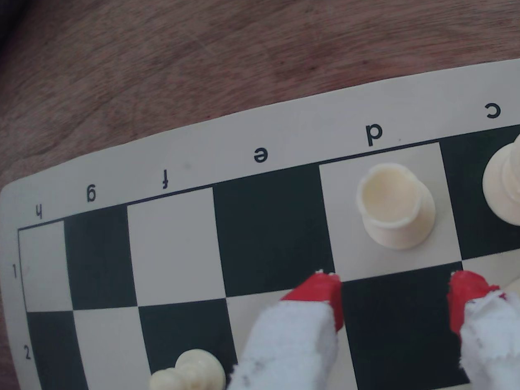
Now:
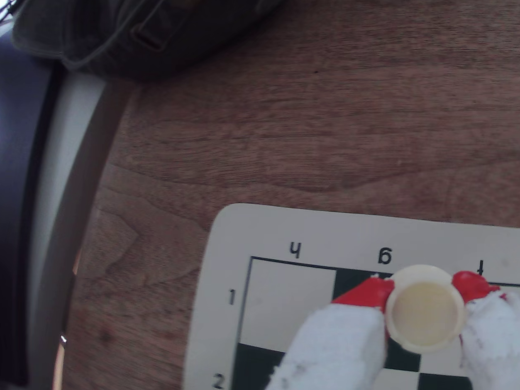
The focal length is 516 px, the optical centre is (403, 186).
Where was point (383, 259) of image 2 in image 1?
[90, 197]
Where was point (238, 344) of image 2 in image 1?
[27, 313]
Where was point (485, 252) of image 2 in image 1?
[167, 160]
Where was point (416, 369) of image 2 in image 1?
[136, 302]
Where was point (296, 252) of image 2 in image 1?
[39, 213]
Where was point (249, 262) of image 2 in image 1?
[17, 235]
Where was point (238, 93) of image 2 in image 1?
[3, 89]
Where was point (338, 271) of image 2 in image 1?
[65, 221]
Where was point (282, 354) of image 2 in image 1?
[50, 313]
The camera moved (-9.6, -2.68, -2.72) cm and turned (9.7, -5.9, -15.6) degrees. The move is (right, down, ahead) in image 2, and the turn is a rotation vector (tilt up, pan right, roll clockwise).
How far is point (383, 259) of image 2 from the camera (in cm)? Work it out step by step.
In image 1: (90, 197)
Lens distortion: too large to triangulate
Estimated depth ≈ 20.1 cm
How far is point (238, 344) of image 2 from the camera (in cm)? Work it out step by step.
In image 1: (27, 313)
Lens distortion: too large to triangulate
Estimated depth ≈ 19.2 cm
